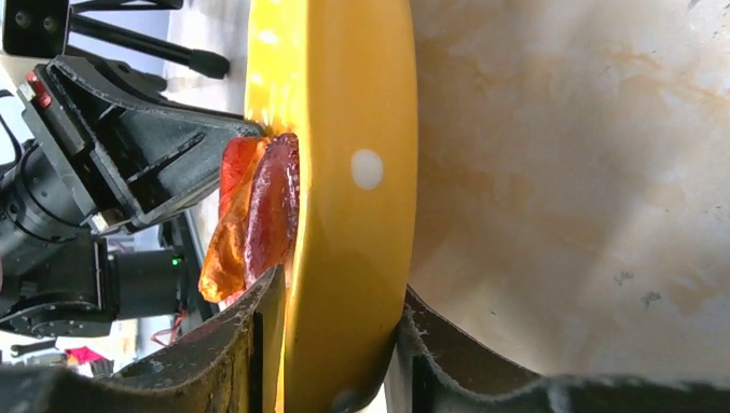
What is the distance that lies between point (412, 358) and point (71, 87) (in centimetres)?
24.0

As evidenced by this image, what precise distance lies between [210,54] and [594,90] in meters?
0.295

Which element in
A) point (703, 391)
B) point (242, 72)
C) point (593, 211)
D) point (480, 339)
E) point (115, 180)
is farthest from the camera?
point (242, 72)

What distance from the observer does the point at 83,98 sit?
0.235 metres

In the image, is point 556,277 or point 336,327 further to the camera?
point 556,277

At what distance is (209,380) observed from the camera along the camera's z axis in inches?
2.55

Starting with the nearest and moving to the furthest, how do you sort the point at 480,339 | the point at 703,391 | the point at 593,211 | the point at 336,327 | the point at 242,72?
1. the point at 703,391
2. the point at 336,327
3. the point at 593,211
4. the point at 480,339
5. the point at 242,72

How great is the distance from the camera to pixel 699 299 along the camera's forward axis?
0.308 ft

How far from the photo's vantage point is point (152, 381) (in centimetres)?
6.3

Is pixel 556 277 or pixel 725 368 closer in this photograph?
pixel 725 368

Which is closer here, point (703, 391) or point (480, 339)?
point (703, 391)

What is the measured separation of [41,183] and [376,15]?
255 mm

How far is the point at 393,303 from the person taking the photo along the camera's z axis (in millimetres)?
92

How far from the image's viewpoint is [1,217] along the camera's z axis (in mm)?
266

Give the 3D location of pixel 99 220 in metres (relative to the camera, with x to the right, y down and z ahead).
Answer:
(-0.138, 0.007, 0.235)

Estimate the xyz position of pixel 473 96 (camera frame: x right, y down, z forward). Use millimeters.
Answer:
(33, -33, 143)

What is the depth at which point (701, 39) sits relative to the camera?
0.307 feet

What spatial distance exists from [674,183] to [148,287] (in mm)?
402

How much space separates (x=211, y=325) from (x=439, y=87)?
0.105 metres

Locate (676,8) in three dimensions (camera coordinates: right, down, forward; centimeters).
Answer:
(6.3, -4.0, 9.7)

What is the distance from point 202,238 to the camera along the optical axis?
42.4 cm

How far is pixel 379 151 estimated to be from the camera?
8.5cm

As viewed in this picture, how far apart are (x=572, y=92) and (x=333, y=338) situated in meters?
0.083
